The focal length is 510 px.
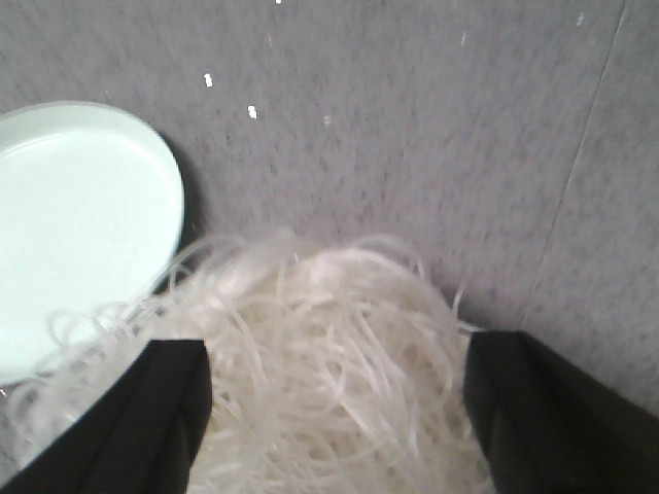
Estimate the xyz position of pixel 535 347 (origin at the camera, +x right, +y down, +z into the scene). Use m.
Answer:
(0.040, 0.021, 0.096)

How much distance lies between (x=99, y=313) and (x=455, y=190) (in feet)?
0.72

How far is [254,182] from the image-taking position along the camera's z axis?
0.32 metres

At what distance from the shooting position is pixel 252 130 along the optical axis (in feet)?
1.11

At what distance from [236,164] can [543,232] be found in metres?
0.19

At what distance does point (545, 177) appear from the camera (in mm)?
308

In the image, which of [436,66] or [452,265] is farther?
[436,66]

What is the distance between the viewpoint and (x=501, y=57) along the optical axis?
35.2 centimetres

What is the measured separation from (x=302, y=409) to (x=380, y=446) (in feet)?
0.10

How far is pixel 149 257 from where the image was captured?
0.30m

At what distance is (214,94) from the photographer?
35.6 cm

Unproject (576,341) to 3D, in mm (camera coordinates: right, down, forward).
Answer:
(130, 55, 265)

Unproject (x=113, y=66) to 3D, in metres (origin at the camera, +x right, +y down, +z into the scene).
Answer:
(-0.156, -0.124, 0.376)

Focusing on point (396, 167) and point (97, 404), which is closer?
point (97, 404)

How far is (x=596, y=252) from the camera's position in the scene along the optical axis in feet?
0.94

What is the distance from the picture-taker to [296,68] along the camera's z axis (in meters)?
0.36

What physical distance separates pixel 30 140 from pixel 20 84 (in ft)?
0.21

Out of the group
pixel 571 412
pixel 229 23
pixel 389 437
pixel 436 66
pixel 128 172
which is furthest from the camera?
pixel 229 23

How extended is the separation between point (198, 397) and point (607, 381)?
23.2 cm

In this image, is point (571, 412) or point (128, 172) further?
point (128, 172)

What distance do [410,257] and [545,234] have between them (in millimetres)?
78

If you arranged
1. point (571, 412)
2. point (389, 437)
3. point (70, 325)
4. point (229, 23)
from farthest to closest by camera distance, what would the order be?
point (229, 23)
point (70, 325)
point (389, 437)
point (571, 412)

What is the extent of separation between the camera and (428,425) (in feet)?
0.64
